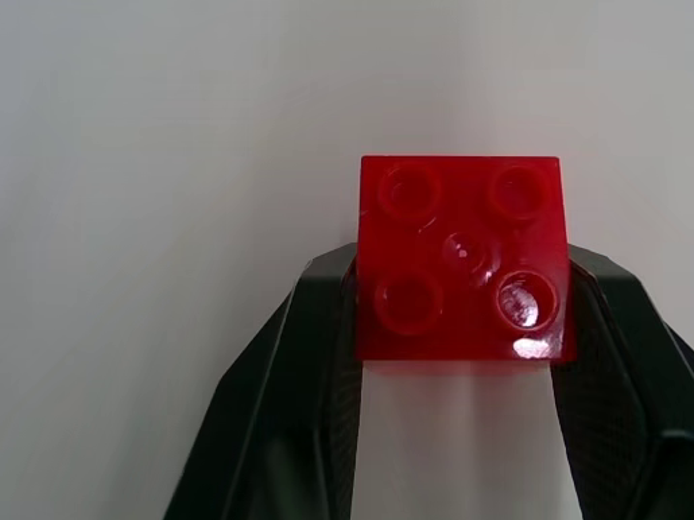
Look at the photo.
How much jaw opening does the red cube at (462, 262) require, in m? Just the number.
0.031
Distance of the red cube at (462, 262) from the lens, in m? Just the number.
0.078
